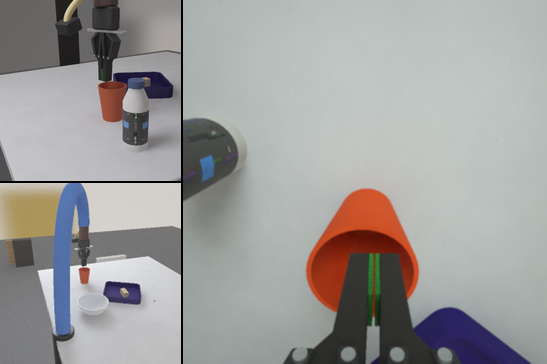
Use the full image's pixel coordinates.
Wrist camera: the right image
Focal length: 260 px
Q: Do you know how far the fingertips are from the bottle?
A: 12.1 centimetres.
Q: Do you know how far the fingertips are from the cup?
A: 7.5 centimetres.
